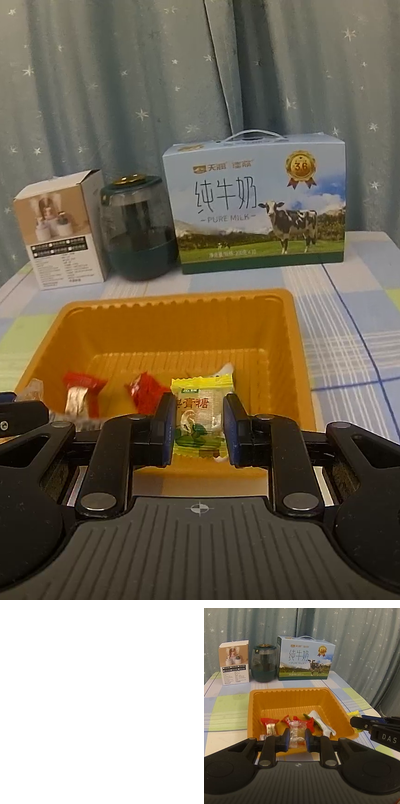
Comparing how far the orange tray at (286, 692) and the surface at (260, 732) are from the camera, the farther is the orange tray at (286, 692).
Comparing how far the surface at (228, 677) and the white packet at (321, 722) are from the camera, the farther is the surface at (228, 677).
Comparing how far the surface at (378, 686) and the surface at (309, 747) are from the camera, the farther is the surface at (378, 686).
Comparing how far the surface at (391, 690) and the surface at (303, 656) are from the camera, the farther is the surface at (391, 690).
